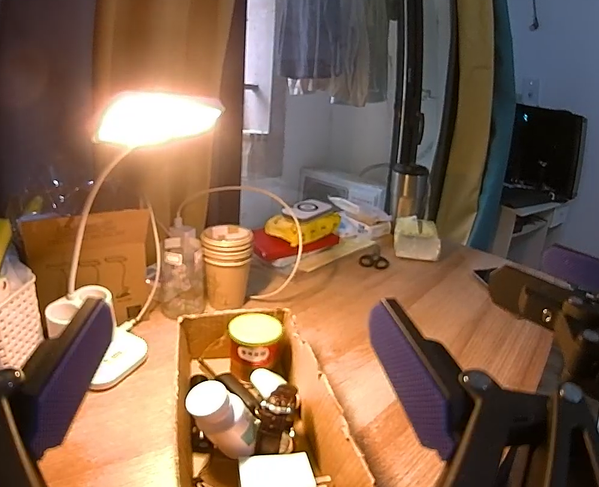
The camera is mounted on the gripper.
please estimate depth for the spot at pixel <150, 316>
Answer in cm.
about 49.2cm
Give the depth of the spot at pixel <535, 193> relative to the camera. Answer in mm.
about 1530mm
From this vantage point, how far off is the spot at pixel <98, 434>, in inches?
about 11.1in
